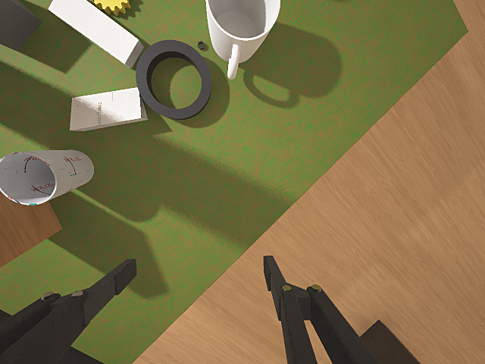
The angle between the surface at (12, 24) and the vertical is 0°.
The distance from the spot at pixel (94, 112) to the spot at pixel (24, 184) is 126 millimeters.
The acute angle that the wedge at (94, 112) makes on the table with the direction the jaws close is 10°.
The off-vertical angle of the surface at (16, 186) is 1°.
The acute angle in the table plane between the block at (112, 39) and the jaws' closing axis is 36°.
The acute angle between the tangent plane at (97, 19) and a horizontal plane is 0°.
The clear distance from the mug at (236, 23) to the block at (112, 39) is 95 millimeters.
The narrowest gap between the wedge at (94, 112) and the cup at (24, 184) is 30 millimeters.
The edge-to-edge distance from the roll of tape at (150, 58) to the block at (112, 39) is 12 millimeters.
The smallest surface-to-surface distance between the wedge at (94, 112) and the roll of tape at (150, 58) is 4 millimeters.
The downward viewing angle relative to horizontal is 75°.
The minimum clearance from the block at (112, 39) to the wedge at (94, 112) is 25 millimeters.
